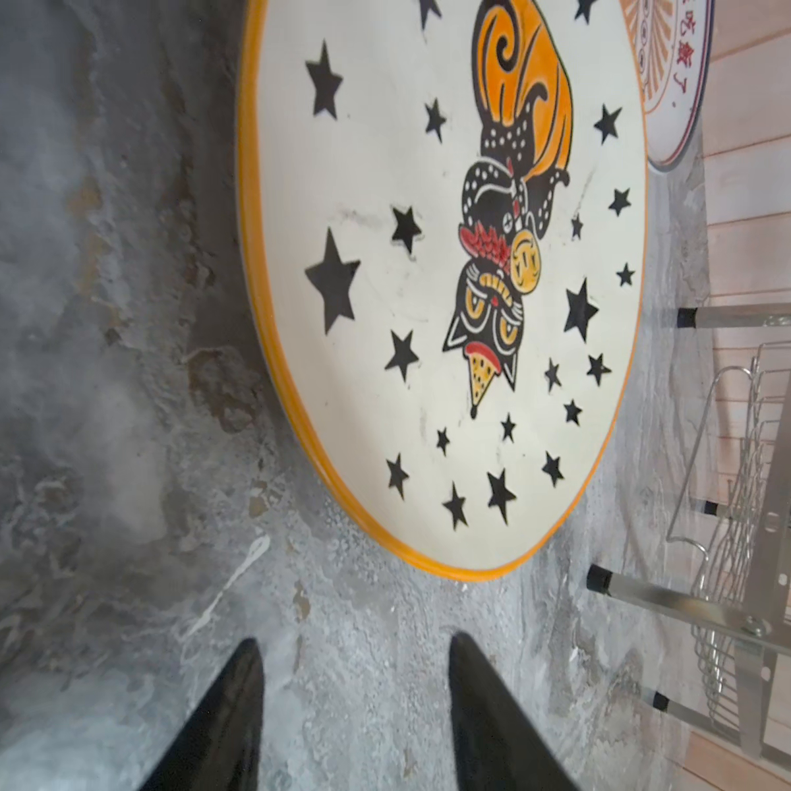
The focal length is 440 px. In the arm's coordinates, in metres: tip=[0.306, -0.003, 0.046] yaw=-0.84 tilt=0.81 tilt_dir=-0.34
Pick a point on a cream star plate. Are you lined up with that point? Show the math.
Cream star plate: pixel (441, 274)
Going straight down, the gripper lands at: (261, 597)
Error right in the image ~ 0.060 m
Error up in the image ~ 0.085 m
Image right, in the arm's axes = (cos(yaw), sin(yaw)) = (cos(-0.84), sin(-0.84)) = (0.667, -0.745)
Image up, in the arm's axes = (-sin(yaw), cos(yaw)) = (0.745, 0.667)
Move = error right * image right + error up * image up = 0.060 * (0.667, -0.745) + 0.085 * (0.745, 0.667) = (0.103, 0.012) m
New position = tip + move = (0.306, -0.003) + (0.103, 0.012) = (0.409, 0.009) m
Length of the move = sqrt(0.103**2 + 0.012**2) = 0.104 m
Lined up (within 0.02 m)? 0.104 >= 0.02, so no
